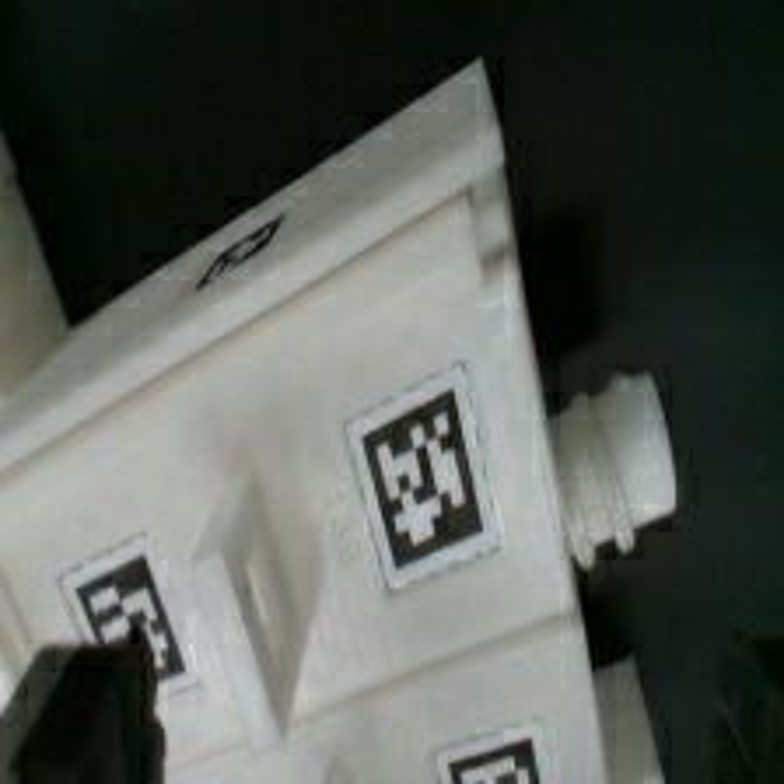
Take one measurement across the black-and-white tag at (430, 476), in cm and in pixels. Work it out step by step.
Real span ≈ 2.4 cm
Opposite edges: (366, 493), (481, 464)
Span in the image = √((481 - 366)² + (493 - 464)²) = 119 px
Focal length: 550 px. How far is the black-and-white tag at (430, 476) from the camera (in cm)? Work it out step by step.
Distance = focal length × real span / span in the image = 550 × 2.4 / 119 = 11.1 cm
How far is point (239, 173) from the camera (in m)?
0.158
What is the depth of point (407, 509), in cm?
11.4
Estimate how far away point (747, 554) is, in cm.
17.6
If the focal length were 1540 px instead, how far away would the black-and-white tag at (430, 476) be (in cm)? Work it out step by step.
Distance = focal length × real span / span in the image = 1540 × 2.4 / 119 = 31.1 cm
